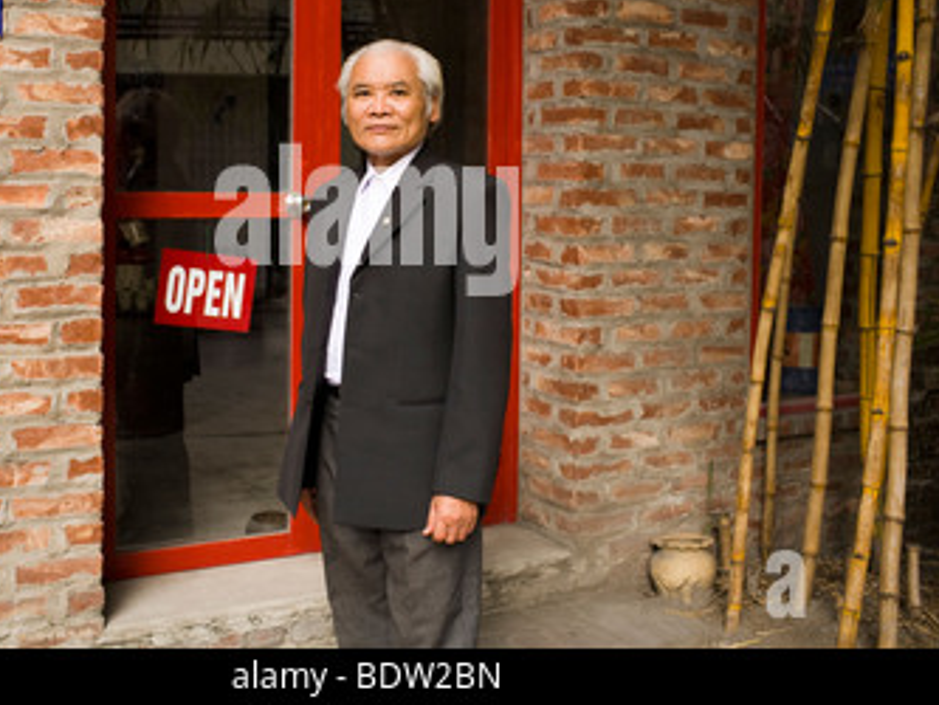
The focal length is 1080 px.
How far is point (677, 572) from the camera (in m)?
3.641
